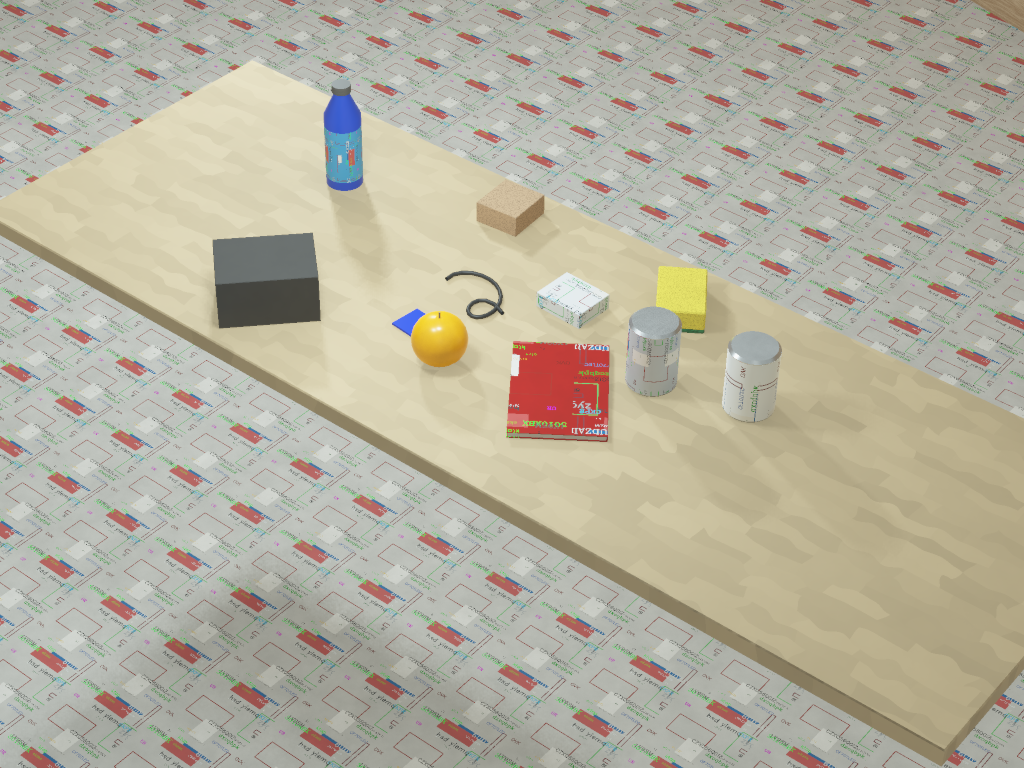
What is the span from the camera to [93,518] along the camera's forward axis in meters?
3.841

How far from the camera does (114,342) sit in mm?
4244

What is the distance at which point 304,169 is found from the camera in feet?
11.174

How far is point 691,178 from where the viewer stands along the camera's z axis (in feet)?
15.562

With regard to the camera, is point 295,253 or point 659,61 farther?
point 659,61

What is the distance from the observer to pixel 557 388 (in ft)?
9.734

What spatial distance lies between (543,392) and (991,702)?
771mm

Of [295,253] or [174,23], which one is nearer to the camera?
[295,253]

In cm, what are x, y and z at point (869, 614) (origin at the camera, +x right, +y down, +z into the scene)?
(45.0, 29.0, 264.5)

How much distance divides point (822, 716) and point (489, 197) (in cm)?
103.1

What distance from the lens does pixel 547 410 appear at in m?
2.929

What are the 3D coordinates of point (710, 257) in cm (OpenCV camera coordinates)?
(42.5, -27.1, 450.8)

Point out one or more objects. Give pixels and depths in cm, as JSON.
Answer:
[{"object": "box", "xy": [510, 207], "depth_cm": 326.8}]

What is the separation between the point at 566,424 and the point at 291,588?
38.47 inches

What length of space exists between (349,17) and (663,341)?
2.602 meters

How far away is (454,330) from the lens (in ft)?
9.755

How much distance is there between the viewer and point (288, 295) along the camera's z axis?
3.056 meters

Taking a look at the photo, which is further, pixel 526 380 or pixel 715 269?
pixel 715 269
